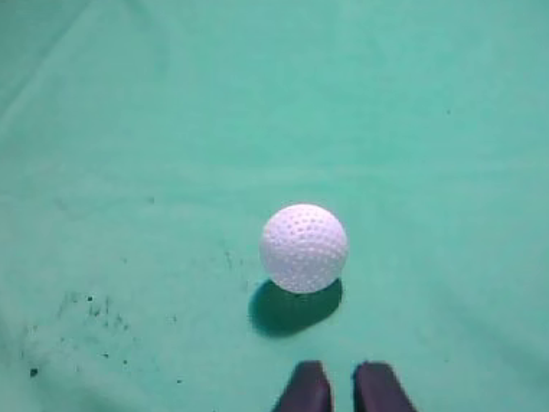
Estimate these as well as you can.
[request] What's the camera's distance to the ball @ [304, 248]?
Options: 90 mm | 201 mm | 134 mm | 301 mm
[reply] 301 mm
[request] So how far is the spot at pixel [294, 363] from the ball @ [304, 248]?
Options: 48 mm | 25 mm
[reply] 48 mm
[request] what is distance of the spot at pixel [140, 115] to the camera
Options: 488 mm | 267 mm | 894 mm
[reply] 488 mm
